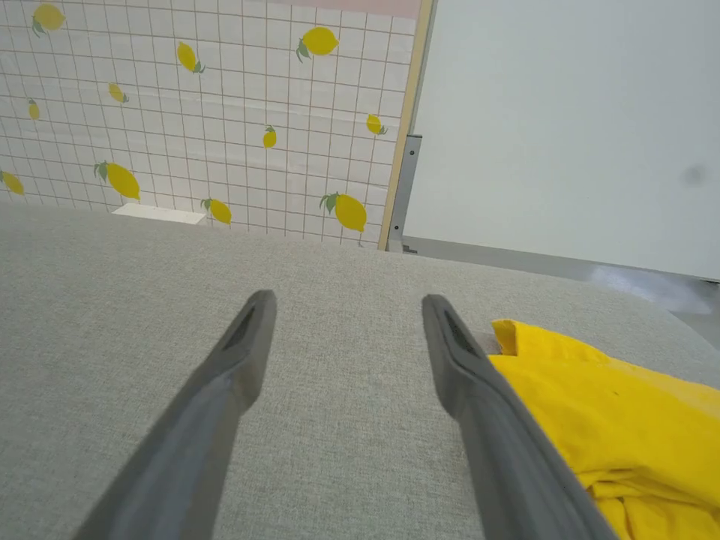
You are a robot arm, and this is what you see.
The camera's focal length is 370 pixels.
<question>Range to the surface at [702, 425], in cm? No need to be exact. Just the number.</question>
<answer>20</answer>
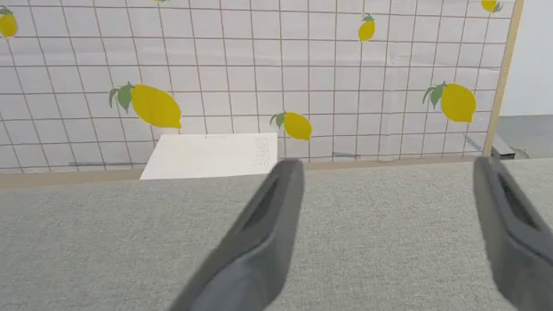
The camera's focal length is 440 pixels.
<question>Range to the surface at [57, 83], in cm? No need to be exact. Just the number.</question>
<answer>83</answer>
